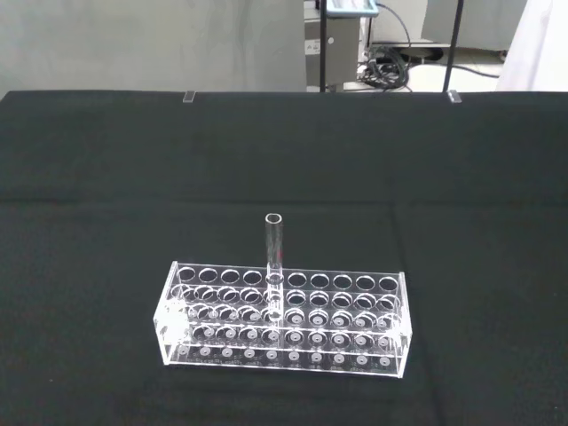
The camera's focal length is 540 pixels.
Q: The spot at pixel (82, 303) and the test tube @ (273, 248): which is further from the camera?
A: the spot at pixel (82, 303)
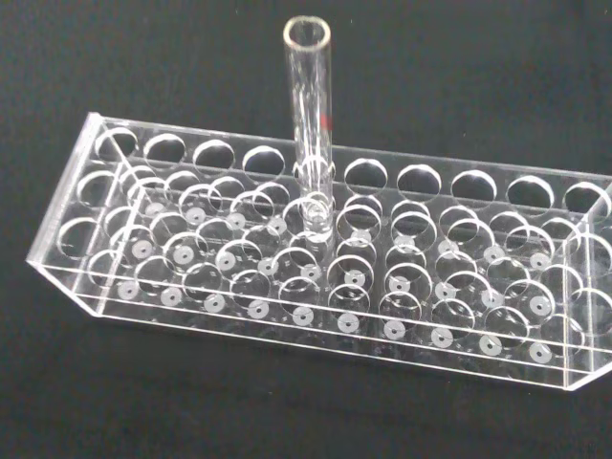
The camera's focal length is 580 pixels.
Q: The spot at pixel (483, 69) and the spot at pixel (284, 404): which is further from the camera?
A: the spot at pixel (483, 69)
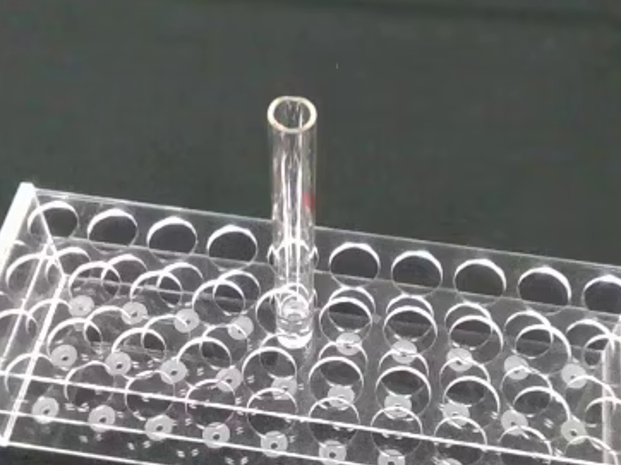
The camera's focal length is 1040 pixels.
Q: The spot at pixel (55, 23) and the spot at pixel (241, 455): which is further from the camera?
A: the spot at pixel (55, 23)
